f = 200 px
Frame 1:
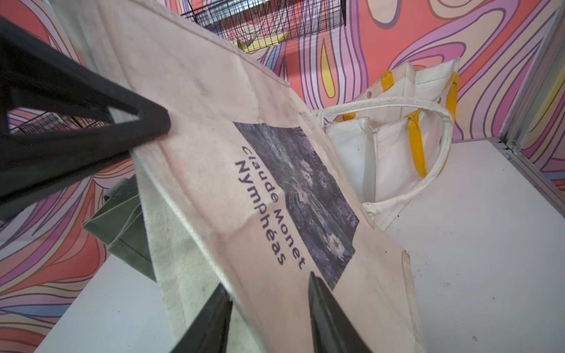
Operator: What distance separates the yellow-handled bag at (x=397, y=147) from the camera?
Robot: 36.2 cm
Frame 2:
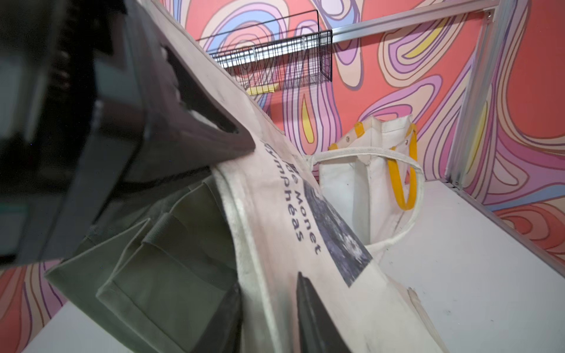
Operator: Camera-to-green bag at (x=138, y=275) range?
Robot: 20.1 cm
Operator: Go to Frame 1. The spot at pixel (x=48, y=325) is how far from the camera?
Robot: 54.2 cm
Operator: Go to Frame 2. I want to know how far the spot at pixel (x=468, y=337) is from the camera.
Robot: 31.9 cm
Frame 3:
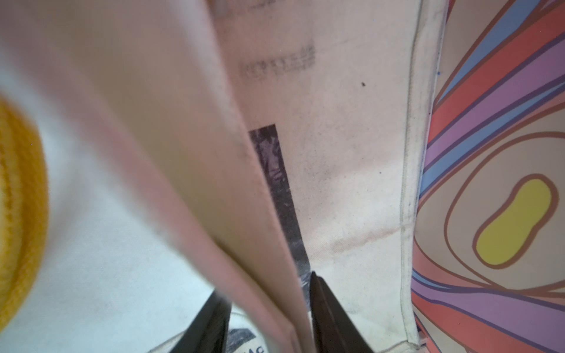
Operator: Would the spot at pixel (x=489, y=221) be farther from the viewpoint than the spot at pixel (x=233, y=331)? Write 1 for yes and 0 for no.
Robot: 1
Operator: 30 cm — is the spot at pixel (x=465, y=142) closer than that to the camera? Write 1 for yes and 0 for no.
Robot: 1
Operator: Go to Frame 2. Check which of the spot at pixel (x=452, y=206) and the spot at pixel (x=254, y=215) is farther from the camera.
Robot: the spot at pixel (x=452, y=206)
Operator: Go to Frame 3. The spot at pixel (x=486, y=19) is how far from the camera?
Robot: 15.7 cm
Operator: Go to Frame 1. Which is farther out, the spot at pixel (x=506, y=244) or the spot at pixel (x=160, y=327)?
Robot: the spot at pixel (x=160, y=327)
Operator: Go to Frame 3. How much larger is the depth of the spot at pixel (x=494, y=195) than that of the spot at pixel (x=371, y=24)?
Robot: 6.0 cm
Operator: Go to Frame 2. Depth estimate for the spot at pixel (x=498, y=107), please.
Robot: 51.3 cm
